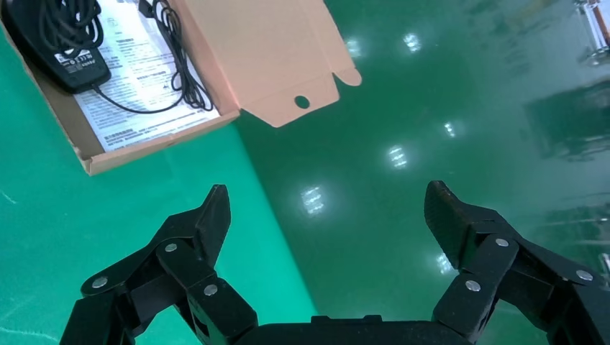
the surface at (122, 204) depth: 33.6 cm.
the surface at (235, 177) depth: 40.8 cm.
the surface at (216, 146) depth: 40.3 cm.
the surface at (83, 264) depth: 30.7 cm.
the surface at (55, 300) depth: 29.1 cm.
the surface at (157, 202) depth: 35.5 cm.
